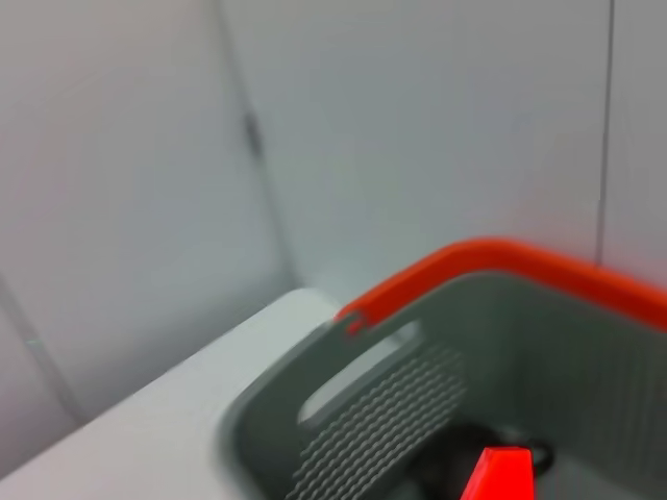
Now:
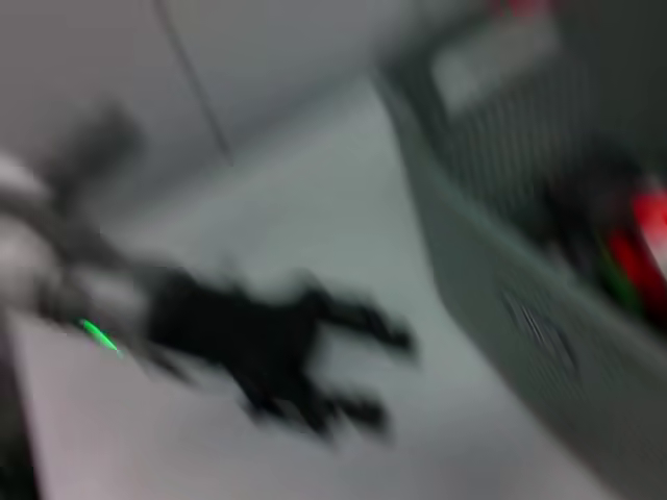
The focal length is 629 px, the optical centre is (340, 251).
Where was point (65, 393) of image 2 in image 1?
out of view
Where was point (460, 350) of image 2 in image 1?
out of view
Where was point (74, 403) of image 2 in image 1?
out of view
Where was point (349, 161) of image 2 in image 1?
[190, 361]
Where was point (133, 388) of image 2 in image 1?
out of view
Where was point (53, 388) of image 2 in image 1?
out of view
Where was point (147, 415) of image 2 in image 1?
out of view
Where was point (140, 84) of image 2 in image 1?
out of view
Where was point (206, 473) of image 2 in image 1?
out of view
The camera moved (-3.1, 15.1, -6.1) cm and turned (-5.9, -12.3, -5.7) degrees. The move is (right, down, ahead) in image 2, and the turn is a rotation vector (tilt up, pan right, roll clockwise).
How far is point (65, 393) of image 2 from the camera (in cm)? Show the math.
Match in image 1: out of view, so can't triangulate
Depth: about 62.0 cm
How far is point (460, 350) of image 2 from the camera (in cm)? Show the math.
Match in image 1: out of view, so can't triangulate
Depth: about 52.8 cm
